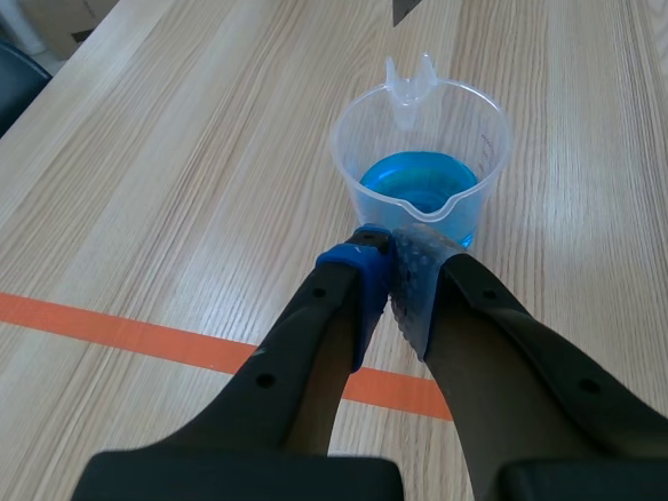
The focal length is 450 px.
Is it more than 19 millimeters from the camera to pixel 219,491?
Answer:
yes
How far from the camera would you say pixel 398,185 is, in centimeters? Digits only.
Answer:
29.2
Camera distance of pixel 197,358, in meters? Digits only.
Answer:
0.277
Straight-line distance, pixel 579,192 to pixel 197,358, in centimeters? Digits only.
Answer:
27.5
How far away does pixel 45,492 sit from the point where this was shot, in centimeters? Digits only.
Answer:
24.7
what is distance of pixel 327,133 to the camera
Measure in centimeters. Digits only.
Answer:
37.0
